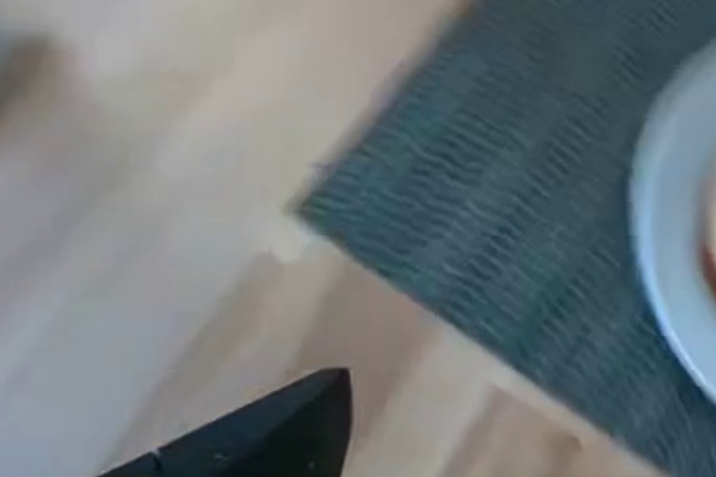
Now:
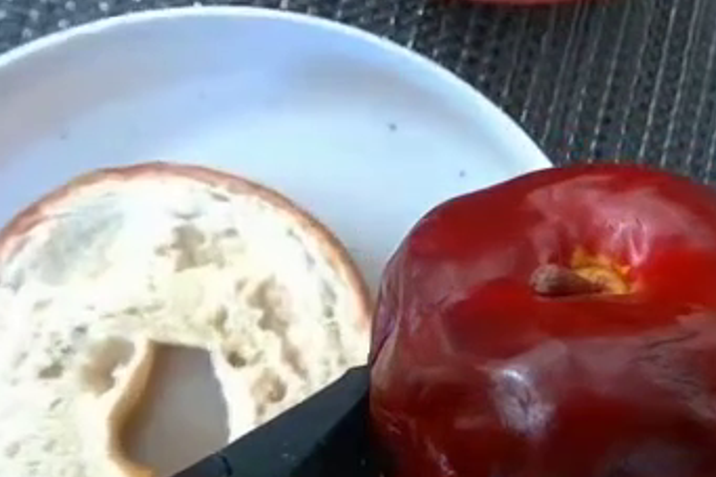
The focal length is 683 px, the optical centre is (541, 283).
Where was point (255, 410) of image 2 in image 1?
out of view
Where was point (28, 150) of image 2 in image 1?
out of view
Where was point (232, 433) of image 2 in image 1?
out of view
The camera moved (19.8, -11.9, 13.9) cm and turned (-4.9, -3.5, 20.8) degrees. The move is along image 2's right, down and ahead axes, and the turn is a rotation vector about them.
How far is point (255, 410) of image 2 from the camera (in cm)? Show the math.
Match in image 1: out of view, so can't triangulate
Estimated depth ≈ 15.0 cm
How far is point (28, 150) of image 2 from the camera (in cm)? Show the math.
Match in image 1: out of view, so can't triangulate
Estimated depth ≈ 16.2 cm
